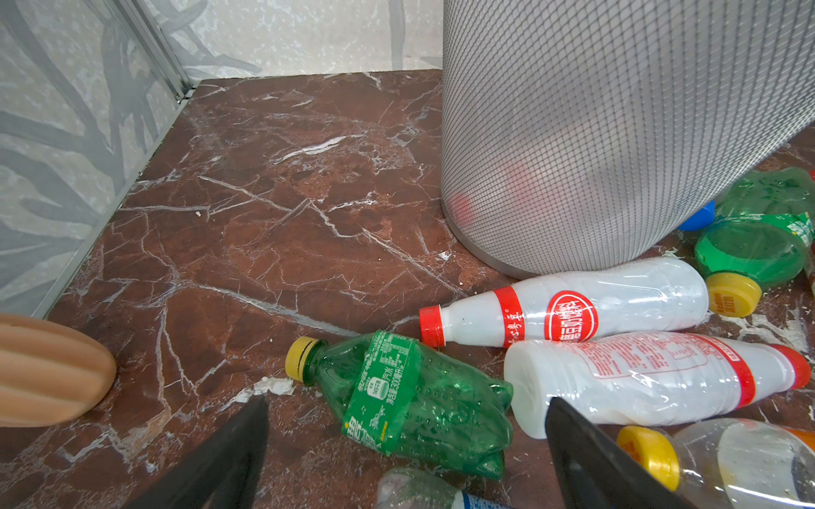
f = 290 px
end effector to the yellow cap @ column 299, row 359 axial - 9.3 cm
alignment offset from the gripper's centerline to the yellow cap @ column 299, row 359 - 7.5 cm to the left; 7.0 cm down
